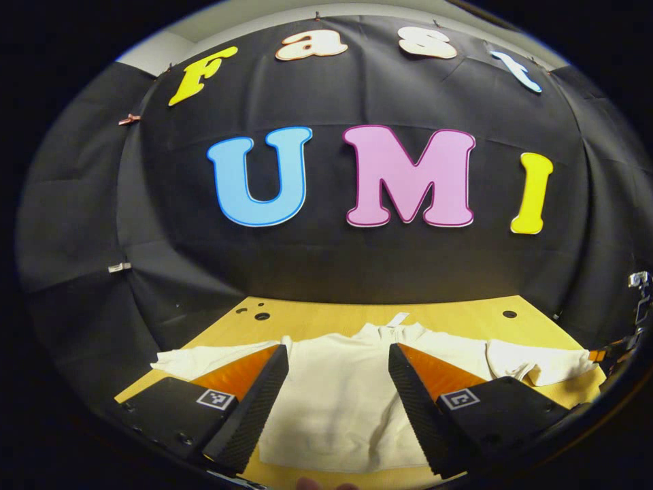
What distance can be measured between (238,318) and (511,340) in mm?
858

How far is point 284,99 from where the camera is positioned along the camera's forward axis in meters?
0.50

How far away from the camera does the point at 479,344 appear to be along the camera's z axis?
40.3 centimetres

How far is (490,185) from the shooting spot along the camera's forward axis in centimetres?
48.4

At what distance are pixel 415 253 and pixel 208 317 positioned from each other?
0.85 meters

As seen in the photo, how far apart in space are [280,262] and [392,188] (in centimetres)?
43.0

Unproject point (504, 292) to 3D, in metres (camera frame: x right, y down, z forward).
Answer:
(0.647, 0.194, 0.583)

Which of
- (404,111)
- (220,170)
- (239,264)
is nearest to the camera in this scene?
(404,111)

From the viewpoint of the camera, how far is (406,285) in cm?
65.5

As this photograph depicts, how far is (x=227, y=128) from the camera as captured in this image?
0.54 metres

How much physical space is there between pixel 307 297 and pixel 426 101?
2.671ft

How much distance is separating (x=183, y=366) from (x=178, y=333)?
41.8 centimetres

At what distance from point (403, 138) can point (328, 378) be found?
0.69 metres

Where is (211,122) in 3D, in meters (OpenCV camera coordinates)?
(-0.385, -0.458, 0.535)

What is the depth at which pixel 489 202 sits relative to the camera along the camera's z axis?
0.50 meters

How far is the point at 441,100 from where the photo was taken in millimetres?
428

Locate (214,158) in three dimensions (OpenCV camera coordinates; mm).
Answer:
(-356, -310, 573)

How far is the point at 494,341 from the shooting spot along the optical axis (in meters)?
0.38

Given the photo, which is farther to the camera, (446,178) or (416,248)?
(416,248)

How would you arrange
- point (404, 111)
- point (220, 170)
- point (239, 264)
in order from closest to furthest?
1. point (404, 111)
2. point (220, 170)
3. point (239, 264)

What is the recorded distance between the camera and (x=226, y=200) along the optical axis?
0.62 metres

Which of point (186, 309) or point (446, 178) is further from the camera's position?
point (186, 309)

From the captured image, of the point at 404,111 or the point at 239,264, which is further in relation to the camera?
the point at 239,264
